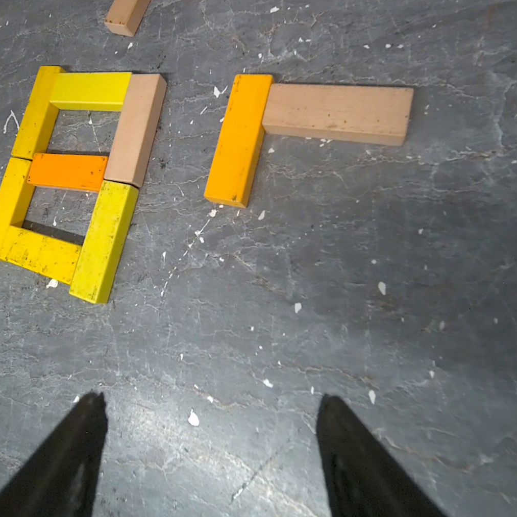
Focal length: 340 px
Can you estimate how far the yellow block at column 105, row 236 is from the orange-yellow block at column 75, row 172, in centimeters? The actual distance between the orange-yellow block at column 75, row 172 and the yellow block at column 105, row 236 is close to 6.7 cm.
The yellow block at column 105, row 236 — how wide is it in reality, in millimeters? For the yellow block at column 105, row 236, the width is 32 mm.
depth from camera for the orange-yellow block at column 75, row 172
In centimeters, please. From where the picture was taken, the orange-yellow block at column 75, row 172 is about 29.9 cm away.
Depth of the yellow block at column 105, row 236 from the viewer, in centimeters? The yellow block at column 105, row 236 sits 27.1 cm from the camera.
